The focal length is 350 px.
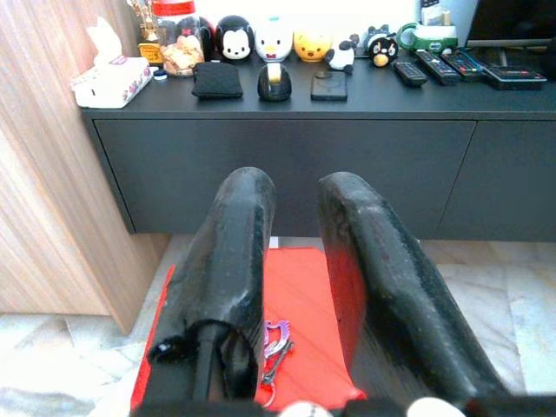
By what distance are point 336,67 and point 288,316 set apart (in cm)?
61.7

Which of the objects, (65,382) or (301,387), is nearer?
(301,387)

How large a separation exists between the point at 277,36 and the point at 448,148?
483 millimetres

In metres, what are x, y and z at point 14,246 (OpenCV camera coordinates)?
(-0.526, 0.093, 0.705)

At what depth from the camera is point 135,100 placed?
0.728 meters

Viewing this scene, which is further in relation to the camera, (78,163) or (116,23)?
(116,23)

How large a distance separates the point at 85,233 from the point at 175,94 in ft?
1.137

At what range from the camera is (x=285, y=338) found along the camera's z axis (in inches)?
16.33

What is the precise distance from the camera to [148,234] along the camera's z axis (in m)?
1.005

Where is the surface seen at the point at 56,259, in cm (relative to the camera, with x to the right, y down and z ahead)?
(-45.2, 12.2, 72.3)

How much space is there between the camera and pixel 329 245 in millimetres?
85

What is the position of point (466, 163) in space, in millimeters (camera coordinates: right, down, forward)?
(395, -76, 715)

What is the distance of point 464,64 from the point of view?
2.681ft

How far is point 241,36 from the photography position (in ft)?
2.851

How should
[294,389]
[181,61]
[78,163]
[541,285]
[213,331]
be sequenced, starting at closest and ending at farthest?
[213,331] < [294,389] < [78,163] < [181,61] < [541,285]

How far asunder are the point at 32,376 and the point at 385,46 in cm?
116.3

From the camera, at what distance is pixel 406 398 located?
6.7cm

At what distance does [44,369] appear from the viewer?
0.844 m

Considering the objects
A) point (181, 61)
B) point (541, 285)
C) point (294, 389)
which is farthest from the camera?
point (541, 285)

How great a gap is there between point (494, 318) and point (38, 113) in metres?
1.143

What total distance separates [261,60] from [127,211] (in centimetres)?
51.0

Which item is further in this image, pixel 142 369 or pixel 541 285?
pixel 541 285

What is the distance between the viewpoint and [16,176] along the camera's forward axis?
589 mm
